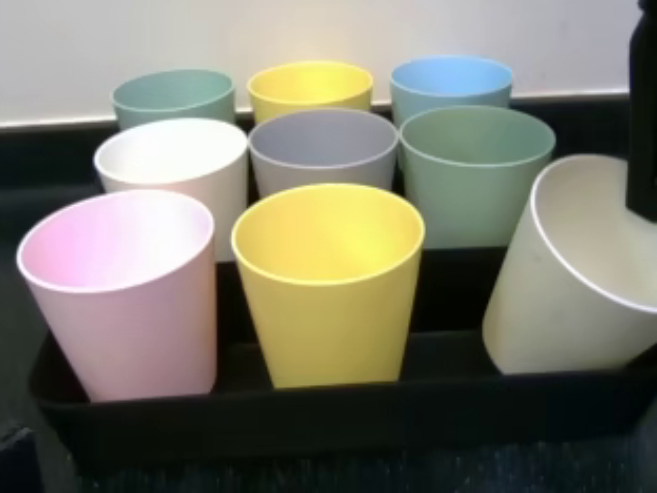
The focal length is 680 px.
In terms of distance to the camera, which is greater: the white cup seen at (171, 161) or the surface at (74, 150)? Answer in JSON. Answer: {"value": "surface at (74, 150)"}
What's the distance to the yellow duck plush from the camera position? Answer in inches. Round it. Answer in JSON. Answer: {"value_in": null}
From the camera, how far is the black tray seen at (365, 411)? Answer in inches. Round it. Answer in JSON. Answer: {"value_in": 11}
Camera distance of the surface at (78, 239)? Answer in inches. Round it. Answer in JSON. Answer: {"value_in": 11}
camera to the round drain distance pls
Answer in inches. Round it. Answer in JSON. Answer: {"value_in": null}
Please tell me the depth of the pink cup as seen from the camera. Answer in inches. Round it. Answer in JSON. Answer: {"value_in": 9}
